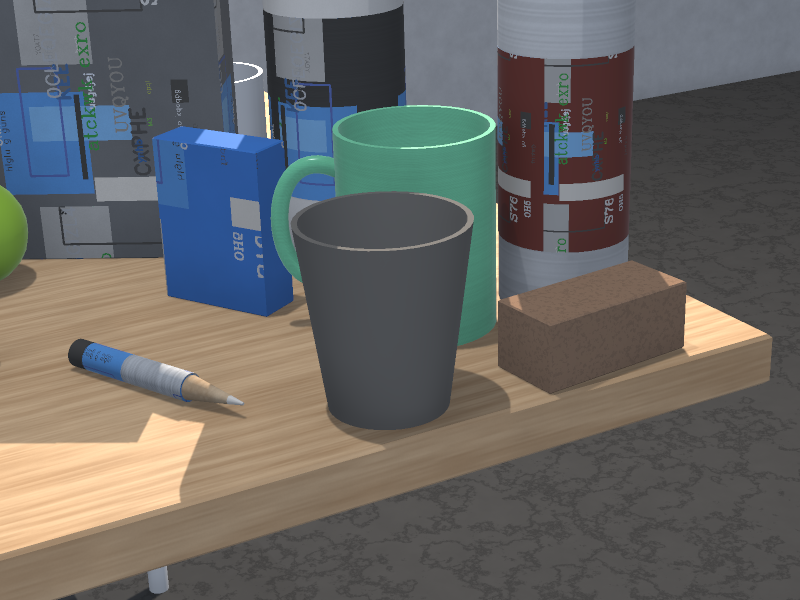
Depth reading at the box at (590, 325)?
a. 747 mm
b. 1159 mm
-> a. 747 mm
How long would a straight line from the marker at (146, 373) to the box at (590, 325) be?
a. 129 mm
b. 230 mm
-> b. 230 mm
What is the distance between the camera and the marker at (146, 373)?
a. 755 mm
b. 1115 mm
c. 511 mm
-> a. 755 mm
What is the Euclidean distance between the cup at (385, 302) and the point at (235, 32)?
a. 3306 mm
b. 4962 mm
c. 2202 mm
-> a. 3306 mm
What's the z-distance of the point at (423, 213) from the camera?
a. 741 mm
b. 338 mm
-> a. 741 mm
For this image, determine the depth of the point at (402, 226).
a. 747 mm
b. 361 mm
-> a. 747 mm
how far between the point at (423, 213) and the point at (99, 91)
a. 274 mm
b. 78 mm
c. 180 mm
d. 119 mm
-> a. 274 mm
